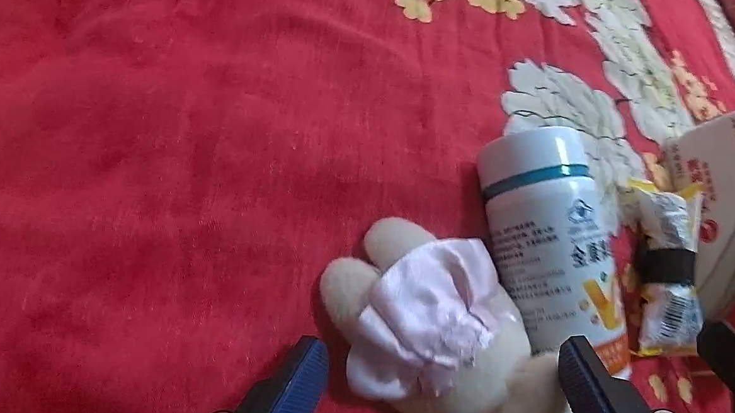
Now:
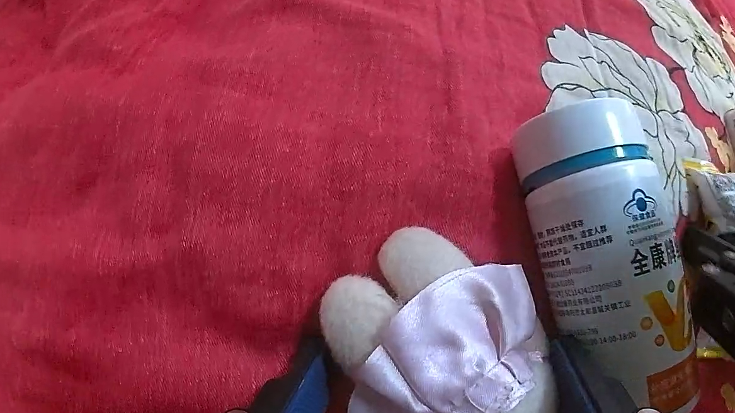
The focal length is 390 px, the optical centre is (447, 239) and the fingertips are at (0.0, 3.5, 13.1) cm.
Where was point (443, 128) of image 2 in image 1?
[419, 142]
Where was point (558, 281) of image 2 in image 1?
[512, 270]
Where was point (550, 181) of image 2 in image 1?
[507, 190]
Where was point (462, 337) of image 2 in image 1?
[435, 293]
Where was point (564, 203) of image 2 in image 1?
[518, 208]
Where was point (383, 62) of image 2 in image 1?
[371, 82]
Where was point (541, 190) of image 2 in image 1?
[499, 197]
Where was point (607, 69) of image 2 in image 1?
[559, 99]
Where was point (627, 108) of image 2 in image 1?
[573, 135]
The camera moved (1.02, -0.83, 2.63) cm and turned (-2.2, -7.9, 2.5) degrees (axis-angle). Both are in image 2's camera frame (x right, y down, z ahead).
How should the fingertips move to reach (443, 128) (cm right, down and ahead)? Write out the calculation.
Same point in image 1: (419, 142)
Lens distortion: small
With the camera's turn undone = (419, 142) rotated by (2.2, 7.9, -2.5) degrees = (468, 126)
Shift in x = 468 - 443 = 25 px
Pixels from centre = 468 - 447 = 21 px
Depth = (focal length × move right - pixels from centre × move ahead) / shift = (390 × 1.02 - 21 × 2.63) / 25 = (397.8 - 55.23) / 25 = 342.57 / 25 = 13.7 cm
Right of the camera = (x - centre x) × depth / focal length = (443 - 447) × 13.7 / 390 = -0.1 cm
Down from the camera = (y - centre y) × depth / focal length = (128 - 239) × 13.7 / 390 = -3.9 cm
Offset = (right, down, depth) - fingertips = (-0.1, -3.9, 13.7) - (0.0, 3.5, 13.1) = (-0.1, -7.4, 0.6) cm
If I closed now, would that point be between the fingertips? no
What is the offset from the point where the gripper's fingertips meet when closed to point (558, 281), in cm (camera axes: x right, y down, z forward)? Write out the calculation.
Same point in image 1: (512, 270)
Lens distortion: small
With the camera's turn undone = (512, 270) rotated by (2.2, 7.9, -2.5) degrees = (570, 252)
Shift in y = 252 - 281 = -29 px
Pixels from centre = 252 - 239 = 13 px
Depth = (focal length × move down - pixels from centre × move ahead) / shift = (390 × (-0.83) - 13 × 2.63) / (-29) = (-323.7 - 34.19) / (-29) = -357.89 / (-29) = 12.3 cm
Right of the camera = (x - centre x) × depth / focal length = (558 - 447) × 12.3 / 390 = 3.5 cm
Down from the camera = (y - centre y) × depth / focal length = (281 - 239) × 12.3 / 390 = 1.3 cm
Offset = (right, down, depth) - fingertips = (3.5, 1.3, 12.3) - (0.0, 3.5, 13.1) = (3.5, -2.2, -0.8) cm
If I closed now, would that point be between the fingertips? no
